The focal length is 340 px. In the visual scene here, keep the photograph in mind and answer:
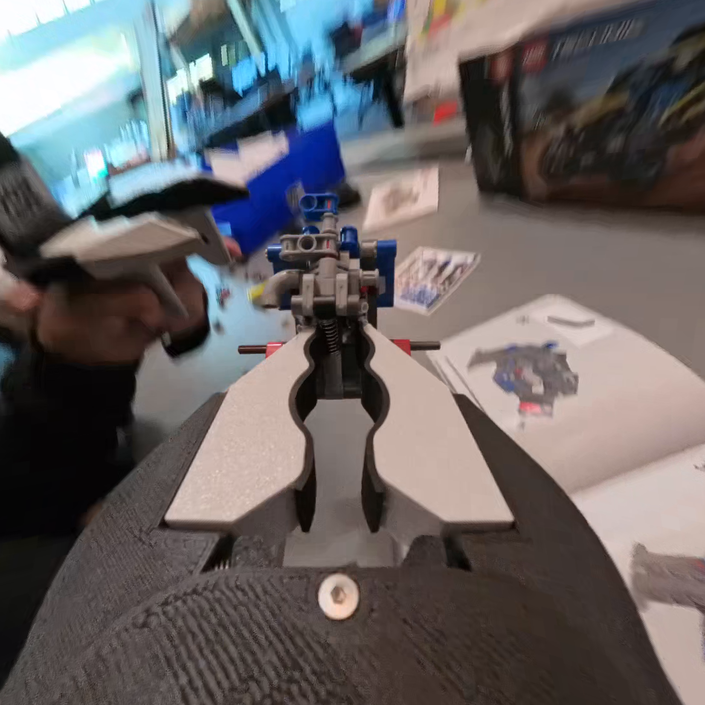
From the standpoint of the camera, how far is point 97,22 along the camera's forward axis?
4.409m

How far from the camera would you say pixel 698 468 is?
0.513ft

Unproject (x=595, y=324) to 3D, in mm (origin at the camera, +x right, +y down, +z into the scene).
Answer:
(153, -17, 226)

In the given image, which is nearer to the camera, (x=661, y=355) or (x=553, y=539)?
(x=553, y=539)

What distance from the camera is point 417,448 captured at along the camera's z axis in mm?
78

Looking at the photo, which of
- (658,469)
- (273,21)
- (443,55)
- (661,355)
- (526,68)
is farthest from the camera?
(273,21)

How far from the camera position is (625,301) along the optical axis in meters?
0.244

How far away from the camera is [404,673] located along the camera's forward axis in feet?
0.139

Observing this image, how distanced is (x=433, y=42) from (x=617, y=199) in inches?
12.51

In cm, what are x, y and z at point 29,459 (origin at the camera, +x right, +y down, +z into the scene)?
(-28.9, 9.6, 29.2)

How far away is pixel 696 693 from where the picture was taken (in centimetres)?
11.7

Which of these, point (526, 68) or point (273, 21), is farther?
point (273, 21)

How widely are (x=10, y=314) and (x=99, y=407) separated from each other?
0.892m

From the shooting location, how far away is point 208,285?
0.566m

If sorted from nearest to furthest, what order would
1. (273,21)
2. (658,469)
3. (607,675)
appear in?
(607,675) < (658,469) < (273,21)

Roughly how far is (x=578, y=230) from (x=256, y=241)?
1.543 feet

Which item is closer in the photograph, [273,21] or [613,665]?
[613,665]

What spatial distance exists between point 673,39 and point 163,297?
34.4cm

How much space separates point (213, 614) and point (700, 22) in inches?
14.15

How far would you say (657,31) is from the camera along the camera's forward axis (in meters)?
0.228

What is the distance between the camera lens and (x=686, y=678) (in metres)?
0.119

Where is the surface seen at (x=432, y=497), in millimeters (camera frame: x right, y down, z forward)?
(15, 29, 68)

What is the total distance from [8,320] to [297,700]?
1203mm
